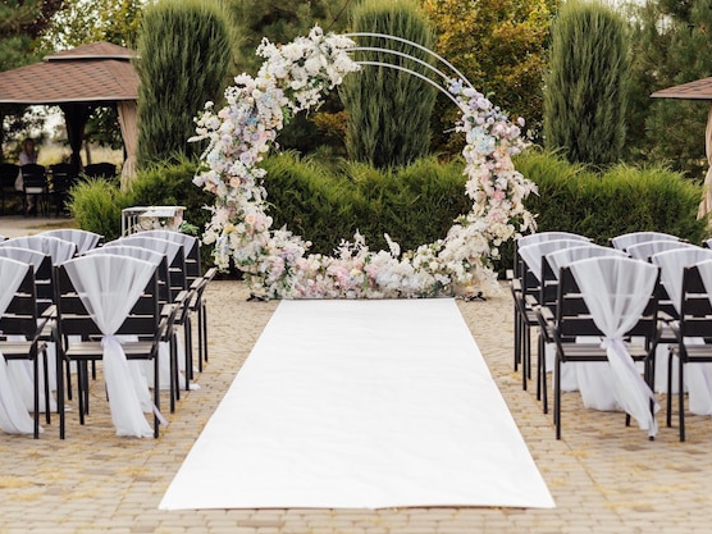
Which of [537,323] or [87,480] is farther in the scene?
[537,323]

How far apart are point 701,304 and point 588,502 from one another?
208 centimetres

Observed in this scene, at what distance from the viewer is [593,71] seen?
728 inches

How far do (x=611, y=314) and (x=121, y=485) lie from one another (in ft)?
10.5

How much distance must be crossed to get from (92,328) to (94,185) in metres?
8.84

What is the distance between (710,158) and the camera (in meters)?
21.2

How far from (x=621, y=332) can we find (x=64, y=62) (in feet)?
66.4

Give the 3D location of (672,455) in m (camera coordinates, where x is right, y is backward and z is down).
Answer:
(1.86, -7.39, 1.10)

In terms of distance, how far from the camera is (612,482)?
22.2 feet

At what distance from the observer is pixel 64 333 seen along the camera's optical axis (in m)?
8.13

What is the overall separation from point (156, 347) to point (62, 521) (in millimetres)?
2161

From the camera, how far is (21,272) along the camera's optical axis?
7.90m

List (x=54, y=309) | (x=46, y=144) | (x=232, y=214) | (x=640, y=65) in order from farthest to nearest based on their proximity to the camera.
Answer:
(x=46, y=144) → (x=640, y=65) → (x=232, y=214) → (x=54, y=309)

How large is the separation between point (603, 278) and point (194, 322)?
596cm

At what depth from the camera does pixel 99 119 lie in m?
31.3

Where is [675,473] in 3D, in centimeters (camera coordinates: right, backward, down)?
(177, -697, 114)

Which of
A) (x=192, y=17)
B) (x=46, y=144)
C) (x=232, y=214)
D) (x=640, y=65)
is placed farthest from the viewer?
(x=46, y=144)

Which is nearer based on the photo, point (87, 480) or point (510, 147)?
point (87, 480)

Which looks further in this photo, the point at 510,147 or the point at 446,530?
the point at 510,147

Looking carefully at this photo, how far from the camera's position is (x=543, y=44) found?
28.7 metres

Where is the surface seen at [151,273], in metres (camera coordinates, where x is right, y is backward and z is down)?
(-1.29, -8.02, 0.04)

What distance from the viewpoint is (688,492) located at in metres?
6.56

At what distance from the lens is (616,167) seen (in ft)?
57.2
